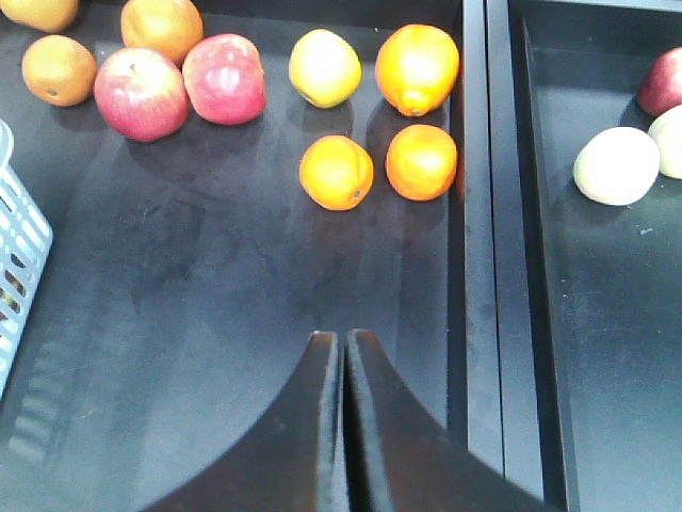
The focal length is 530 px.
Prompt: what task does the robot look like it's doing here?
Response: It looks like it's picking or sorting fruit in dark trays.

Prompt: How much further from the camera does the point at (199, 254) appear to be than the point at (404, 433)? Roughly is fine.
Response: 45 cm.

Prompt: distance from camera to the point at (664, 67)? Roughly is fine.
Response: 60 cm.

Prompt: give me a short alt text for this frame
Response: Gripper above dark trays holding assorted fruit

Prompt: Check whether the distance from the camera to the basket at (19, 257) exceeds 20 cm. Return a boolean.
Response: True

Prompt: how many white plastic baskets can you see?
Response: There is one, partly visible at the left edge.

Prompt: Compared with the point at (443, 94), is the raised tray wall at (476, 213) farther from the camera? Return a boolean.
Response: False

